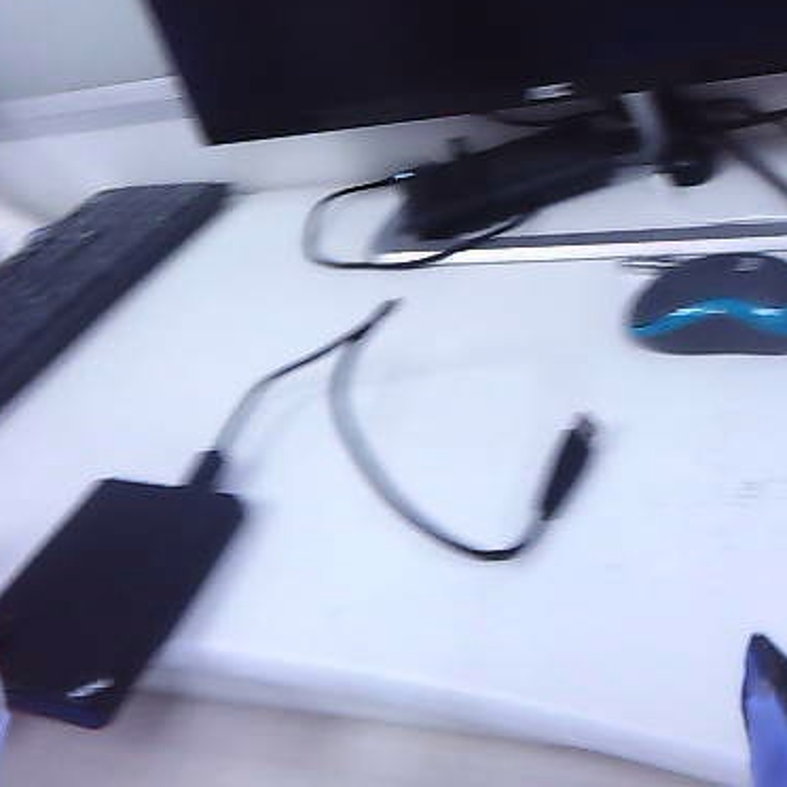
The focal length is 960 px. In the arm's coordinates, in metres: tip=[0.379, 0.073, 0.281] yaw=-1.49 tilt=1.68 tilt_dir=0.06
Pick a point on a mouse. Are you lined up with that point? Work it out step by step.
Mouse: pixel (718, 301)
Going straight down, the gripper lands: below the picture
Offset right in the picture ≈ 0.087 m
Offset up in the picture ≈ 0.343 m
Picture right, in the arm's axes = (cos(yaw), sin(yaw)) = (cos(-1.49), sin(-1.49)) = (0.081, -0.997)
Picture up, in the arm's axes = (-sin(yaw), cos(yaw)) = (0.997, 0.081)
Move = offset right × picture right + offset up × picture up = 0.087 × (0.081, -0.997) + 0.343 × (0.997, 0.081) = (0.349, -0.059) m
Goal = tip + move = (0.379, 0.073) + (0.349, -0.059) = (0.728, 0.014) m
Length of the move = √(0.349² + (-0.059)²) = 0.354 m
Lined up (within 0.02 m)? 0.354 ≥ 0.02, so no
